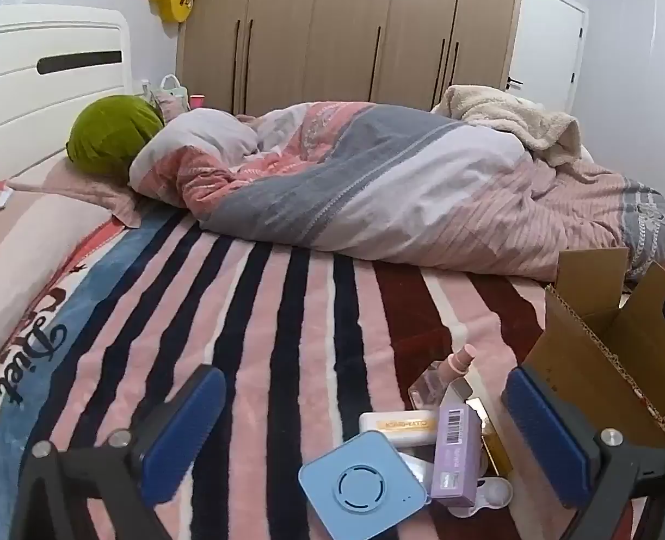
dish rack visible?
No.
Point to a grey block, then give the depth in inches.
There isn't a grey block in this view.
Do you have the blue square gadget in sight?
Yes.
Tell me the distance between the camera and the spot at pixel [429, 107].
74.6 inches.
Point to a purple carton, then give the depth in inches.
[455, 451], 8.7 inches
